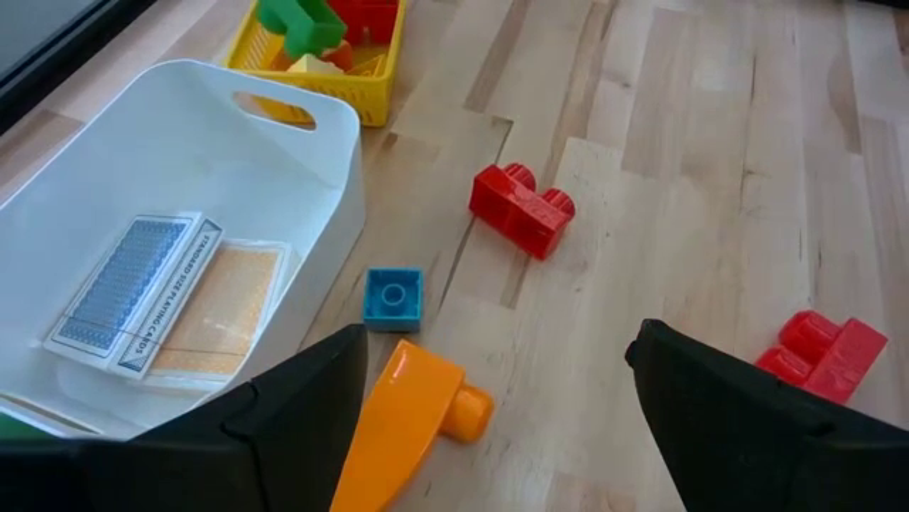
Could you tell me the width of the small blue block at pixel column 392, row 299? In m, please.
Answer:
I'd estimate 0.032 m.
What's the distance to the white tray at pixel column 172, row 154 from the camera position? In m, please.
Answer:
About 0.295 m.
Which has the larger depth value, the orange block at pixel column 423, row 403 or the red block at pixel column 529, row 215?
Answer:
My answer is the red block.
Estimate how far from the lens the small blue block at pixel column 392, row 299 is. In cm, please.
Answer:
Looks like 26.7 cm.
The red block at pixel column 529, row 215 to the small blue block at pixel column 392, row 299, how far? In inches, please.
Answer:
That's roughly 3.8 in.
